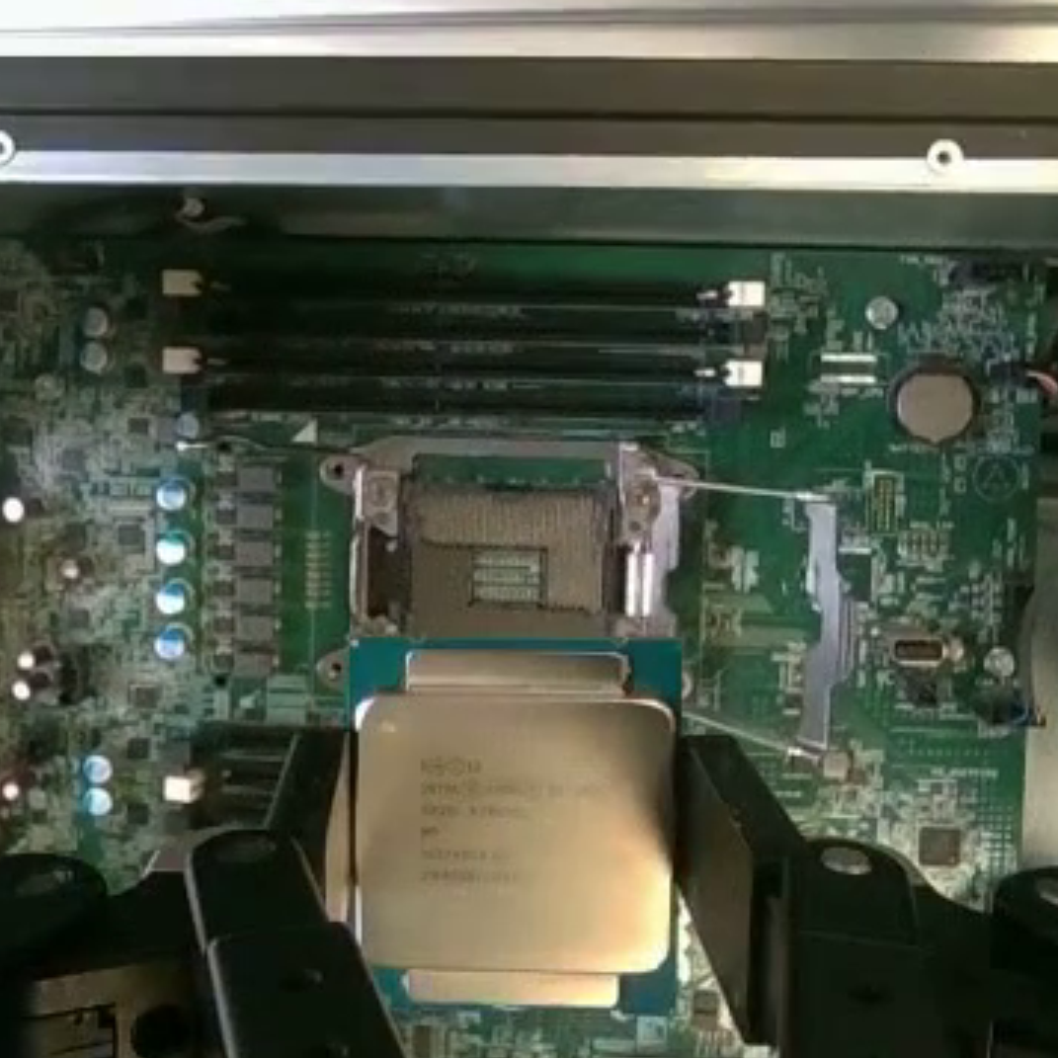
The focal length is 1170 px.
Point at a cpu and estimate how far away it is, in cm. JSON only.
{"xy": [514, 828], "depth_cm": 14.3}
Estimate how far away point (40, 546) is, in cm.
33.3
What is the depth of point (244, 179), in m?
0.173
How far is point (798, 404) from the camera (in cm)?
32.0
